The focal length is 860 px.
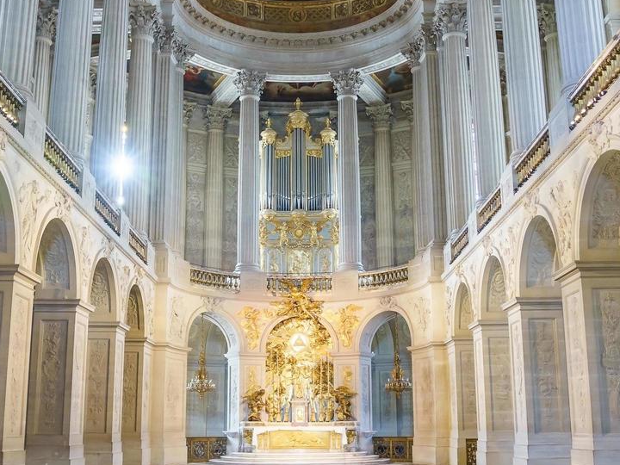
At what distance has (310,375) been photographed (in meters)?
27.2

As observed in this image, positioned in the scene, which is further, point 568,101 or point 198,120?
point 198,120

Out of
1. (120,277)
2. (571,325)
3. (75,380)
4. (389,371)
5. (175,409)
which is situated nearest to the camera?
(571,325)

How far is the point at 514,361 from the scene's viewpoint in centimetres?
1589

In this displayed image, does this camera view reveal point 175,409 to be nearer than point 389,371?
Yes

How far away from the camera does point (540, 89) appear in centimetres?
1652

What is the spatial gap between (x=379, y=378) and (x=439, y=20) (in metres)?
13.3

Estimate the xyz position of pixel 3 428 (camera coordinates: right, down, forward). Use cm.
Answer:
(-421, 269, 1173)

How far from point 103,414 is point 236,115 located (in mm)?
17554

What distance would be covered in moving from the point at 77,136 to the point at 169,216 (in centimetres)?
833

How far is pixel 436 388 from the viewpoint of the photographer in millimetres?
22823

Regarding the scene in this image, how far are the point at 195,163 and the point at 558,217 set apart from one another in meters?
20.7

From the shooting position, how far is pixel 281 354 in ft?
89.2

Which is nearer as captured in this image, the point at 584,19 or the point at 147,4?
the point at 584,19

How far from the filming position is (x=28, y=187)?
12835mm

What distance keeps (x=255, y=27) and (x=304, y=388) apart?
12243 millimetres

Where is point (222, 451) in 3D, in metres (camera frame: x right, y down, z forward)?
(-2.85, 7.11, 27.94)

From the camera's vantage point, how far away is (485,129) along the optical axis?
19.6 meters

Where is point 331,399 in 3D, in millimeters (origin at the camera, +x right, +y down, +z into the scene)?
(659, 5102, 26269)

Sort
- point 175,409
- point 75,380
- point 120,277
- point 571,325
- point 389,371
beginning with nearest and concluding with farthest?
point 571,325 < point 75,380 < point 120,277 < point 175,409 < point 389,371

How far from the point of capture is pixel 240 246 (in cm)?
2777

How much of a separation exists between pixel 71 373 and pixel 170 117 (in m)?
12.4

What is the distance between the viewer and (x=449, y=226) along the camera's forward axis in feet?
77.6
